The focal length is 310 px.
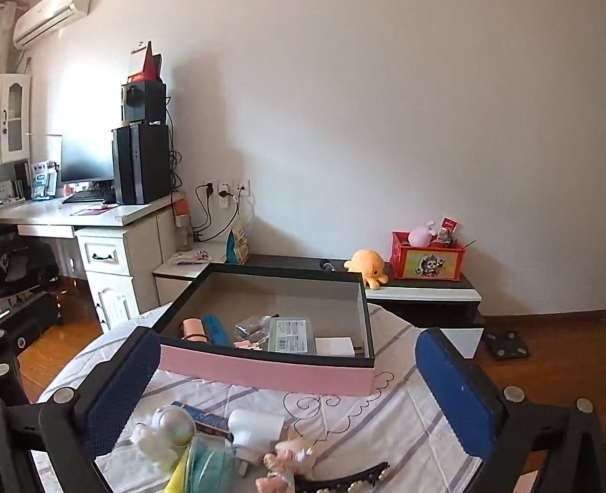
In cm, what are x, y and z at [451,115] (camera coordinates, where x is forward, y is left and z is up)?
(131.3, -75.7, 65.6)

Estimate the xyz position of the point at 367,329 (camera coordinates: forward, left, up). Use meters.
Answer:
(0.383, -0.085, -0.108)

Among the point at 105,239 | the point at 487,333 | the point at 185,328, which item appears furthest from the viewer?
the point at 487,333

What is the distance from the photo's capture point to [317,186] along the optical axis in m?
1.487

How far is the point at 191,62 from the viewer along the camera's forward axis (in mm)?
1341

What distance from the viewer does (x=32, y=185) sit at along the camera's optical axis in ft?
5.240

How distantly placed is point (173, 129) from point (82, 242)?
2.509 ft

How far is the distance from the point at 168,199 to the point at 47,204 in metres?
0.941

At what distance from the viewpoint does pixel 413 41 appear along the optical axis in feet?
3.998

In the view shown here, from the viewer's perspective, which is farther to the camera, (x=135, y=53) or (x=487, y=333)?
(x=487, y=333)

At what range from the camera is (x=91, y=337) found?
1398 millimetres

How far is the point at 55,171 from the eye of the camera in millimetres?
1575

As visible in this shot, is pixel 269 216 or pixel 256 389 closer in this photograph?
pixel 256 389

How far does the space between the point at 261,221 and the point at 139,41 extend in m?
1.335

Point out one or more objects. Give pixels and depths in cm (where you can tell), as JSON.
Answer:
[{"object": "red storage box", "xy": [428, 261], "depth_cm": 132.3}, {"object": "green-labelled packet", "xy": [292, 337], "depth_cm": 39.2}, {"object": "clear bag", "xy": [253, 327]}, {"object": "white block", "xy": [335, 346], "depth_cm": 38.6}, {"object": "pink cylinder", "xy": [195, 329], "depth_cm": 38.0}, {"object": "yellow plush", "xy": [366, 266]}]

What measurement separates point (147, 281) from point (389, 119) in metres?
1.368

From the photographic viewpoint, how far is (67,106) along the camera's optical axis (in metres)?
1.454

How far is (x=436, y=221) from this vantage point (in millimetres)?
1480
